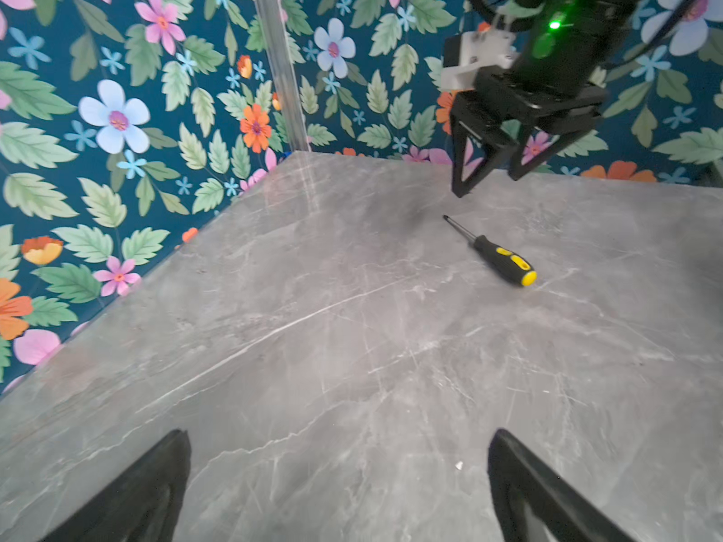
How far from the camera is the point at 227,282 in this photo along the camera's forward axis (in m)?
0.417

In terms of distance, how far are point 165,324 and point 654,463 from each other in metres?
0.493

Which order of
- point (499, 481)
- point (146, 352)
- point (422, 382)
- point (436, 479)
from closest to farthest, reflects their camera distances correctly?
point (499, 481) < point (436, 479) < point (422, 382) < point (146, 352)

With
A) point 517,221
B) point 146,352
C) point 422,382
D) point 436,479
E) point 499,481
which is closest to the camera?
point 499,481

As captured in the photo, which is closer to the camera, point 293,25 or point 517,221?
point 517,221

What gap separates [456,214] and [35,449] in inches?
21.97

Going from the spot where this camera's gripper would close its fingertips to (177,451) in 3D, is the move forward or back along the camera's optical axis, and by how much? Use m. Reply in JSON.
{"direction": "back", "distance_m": 0.018}

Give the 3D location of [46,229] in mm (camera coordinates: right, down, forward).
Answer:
(-406, -51, 362)

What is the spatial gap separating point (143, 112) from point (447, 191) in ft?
1.576

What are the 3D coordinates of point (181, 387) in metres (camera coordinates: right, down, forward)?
(-0.194, 0.117, 0.312)

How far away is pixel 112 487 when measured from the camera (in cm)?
6.0

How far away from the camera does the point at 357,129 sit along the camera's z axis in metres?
0.660

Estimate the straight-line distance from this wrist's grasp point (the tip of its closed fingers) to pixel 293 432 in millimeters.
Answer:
204

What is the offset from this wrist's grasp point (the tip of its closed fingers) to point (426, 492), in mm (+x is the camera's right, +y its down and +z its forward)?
(56, 105, 139)

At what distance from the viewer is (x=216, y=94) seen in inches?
20.79

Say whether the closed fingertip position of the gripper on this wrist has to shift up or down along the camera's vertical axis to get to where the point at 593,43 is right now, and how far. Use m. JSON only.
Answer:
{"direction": "up", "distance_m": 0.200}

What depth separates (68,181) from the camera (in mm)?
373

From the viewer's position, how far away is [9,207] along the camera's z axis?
1.082ft

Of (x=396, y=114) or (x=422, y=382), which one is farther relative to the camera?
(x=396, y=114)

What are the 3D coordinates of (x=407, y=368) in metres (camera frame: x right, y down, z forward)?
(0.044, 0.090, 0.302)

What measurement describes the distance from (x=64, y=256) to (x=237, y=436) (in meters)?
0.348

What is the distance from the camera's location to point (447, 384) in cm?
28.8

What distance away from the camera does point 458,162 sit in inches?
11.26

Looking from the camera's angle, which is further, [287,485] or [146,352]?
[146,352]

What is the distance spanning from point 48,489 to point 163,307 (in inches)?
7.93

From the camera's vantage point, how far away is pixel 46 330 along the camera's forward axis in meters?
0.381

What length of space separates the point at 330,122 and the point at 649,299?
0.602 metres
